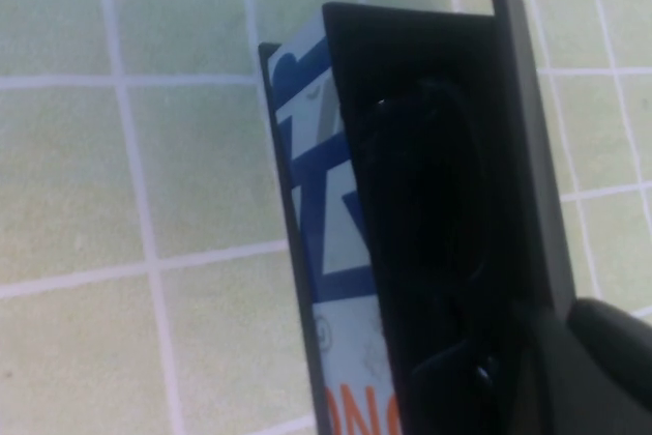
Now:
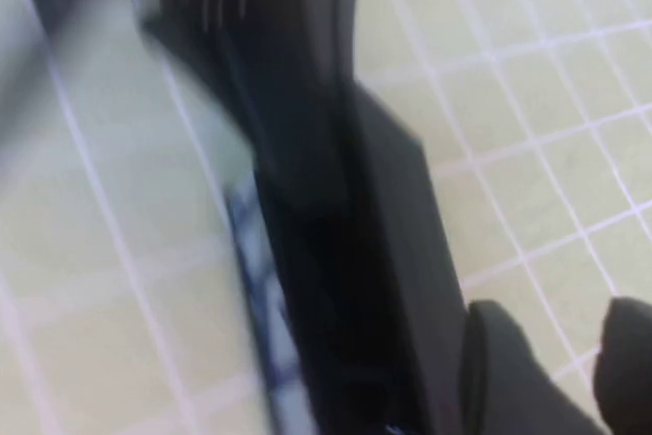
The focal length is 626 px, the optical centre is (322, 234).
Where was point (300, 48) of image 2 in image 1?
moved
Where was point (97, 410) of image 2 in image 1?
[43, 238]
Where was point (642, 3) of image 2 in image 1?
out of view
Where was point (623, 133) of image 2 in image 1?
out of view
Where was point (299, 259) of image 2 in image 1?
moved
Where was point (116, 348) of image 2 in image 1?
[81, 165]
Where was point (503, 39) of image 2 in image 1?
out of view
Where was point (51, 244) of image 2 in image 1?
[17, 5]
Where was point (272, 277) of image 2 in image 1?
moved
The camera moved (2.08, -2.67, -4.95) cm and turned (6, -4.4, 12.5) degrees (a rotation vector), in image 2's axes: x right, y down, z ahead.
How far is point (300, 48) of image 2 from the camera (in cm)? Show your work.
In image 1: it moved, so can't triangulate
Depth ≈ 16.4 cm
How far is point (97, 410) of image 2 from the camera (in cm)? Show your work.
In image 1: (43, 238)
Lens distortion: small
Without the rotation = (43, 238) rotated by (-6, 4.4, -12.5) degrees = (110, 356)
Parallax in y = 356 − 410 = -54 px
Pixels from centre = 356 − 234 = 122 px
Depth = (focal length × move down − pixels from centre × move ahead) / parallax = (626 × (-2.67) − 122 × (-4.95)) / (-54) = (-1671.42 − (-603.9)) / (-54) = -1067.52 / (-54) = 19.8 cm
